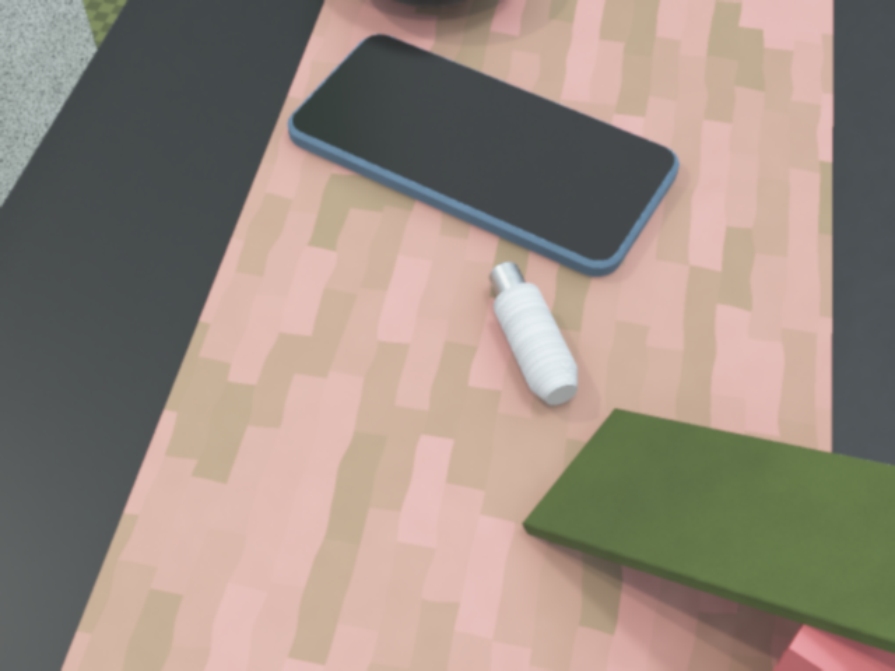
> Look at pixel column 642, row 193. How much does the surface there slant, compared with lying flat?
0 degrees
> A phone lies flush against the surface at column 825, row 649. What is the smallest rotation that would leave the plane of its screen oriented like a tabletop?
0 degrees
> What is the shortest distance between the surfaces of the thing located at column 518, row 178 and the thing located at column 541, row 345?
1.5 centimetres
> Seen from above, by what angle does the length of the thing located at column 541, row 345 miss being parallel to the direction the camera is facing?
20 degrees
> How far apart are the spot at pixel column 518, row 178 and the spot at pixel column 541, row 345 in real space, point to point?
8.4 centimetres
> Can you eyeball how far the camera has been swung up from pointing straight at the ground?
36 degrees
